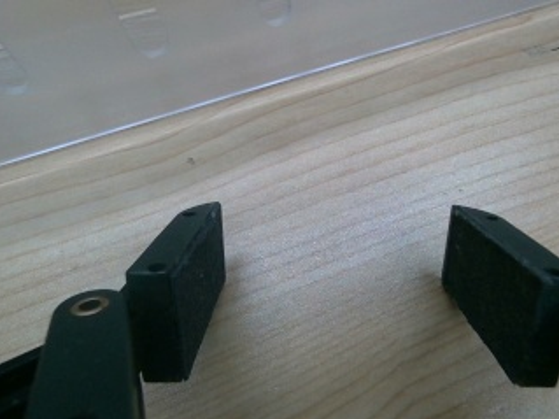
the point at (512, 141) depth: 18.3 cm
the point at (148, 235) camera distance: 16.5 cm
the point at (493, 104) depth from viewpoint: 19.4 cm
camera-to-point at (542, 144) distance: 18.1 cm
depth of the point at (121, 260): 16.0 cm
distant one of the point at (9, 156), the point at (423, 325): the point at (9, 156)
